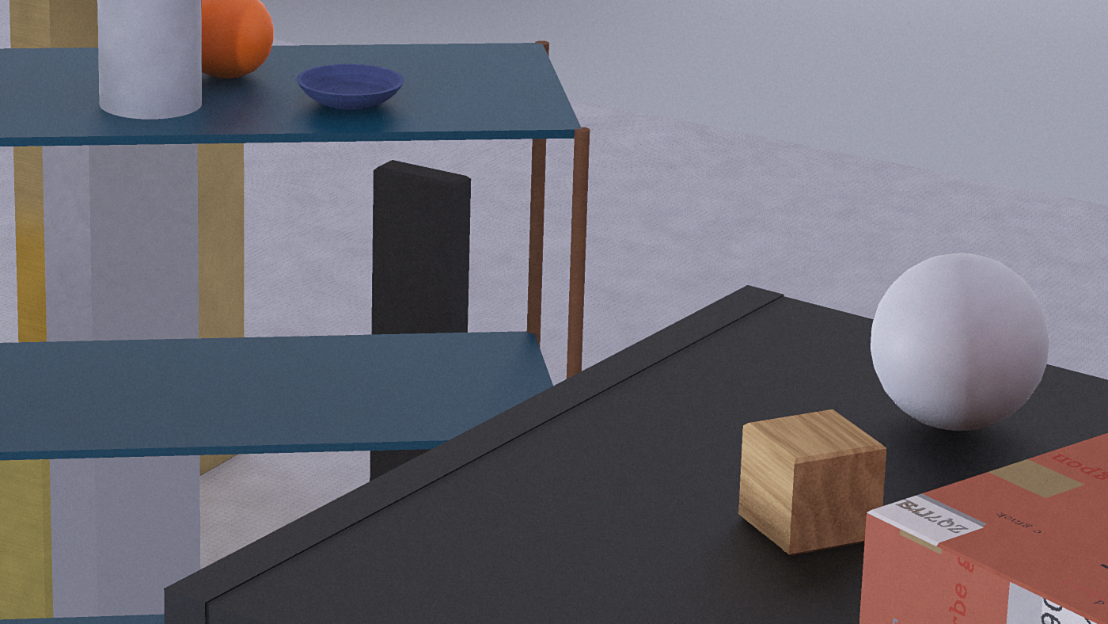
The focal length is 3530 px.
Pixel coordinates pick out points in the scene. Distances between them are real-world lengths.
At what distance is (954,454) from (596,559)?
14.3cm

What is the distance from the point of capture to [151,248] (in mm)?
3577

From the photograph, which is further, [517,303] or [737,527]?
[517,303]

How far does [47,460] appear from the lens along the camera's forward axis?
12.496ft

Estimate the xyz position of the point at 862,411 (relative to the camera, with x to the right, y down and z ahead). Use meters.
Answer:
(0.100, 0.032, 1.145)

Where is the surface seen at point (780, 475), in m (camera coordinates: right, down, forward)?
(0.067, 0.048, 1.035)

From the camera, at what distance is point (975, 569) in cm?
89.8

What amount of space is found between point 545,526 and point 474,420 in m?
1.676

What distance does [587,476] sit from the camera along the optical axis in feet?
3.574

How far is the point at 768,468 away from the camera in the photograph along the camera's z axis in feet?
3.416

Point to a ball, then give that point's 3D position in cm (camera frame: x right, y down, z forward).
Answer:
[959, 342], at (12.6, 0.9, 109.9)

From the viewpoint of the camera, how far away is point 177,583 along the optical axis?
1008 millimetres

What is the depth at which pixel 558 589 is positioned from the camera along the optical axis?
3.322 feet

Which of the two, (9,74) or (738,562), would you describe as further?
(9,74)

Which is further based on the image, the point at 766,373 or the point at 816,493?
the point at 766,373

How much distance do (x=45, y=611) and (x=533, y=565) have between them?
2901 millimetres

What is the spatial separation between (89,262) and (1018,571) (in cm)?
266.2

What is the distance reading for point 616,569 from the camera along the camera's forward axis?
1026 millimetres
